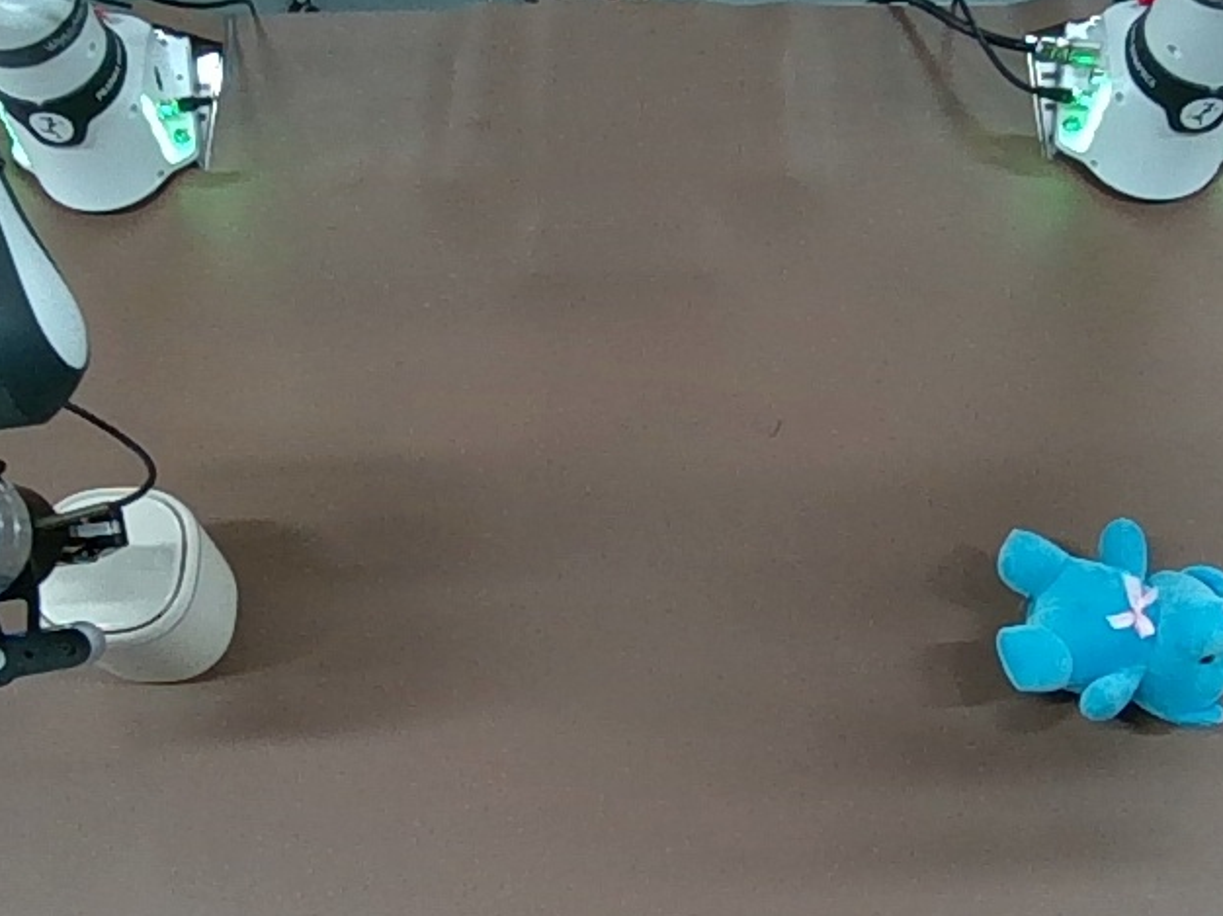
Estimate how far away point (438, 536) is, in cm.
116.4
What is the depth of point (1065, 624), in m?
1.03
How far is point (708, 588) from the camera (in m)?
1.14
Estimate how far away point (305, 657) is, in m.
1.13
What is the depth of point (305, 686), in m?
1.12
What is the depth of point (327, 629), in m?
1.13
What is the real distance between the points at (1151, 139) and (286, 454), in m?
0.87
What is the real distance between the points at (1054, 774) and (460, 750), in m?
0.50
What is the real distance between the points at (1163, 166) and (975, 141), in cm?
18.3
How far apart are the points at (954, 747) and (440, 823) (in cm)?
43.5
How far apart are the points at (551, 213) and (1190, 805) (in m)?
0.80
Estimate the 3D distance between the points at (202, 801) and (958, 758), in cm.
63.6
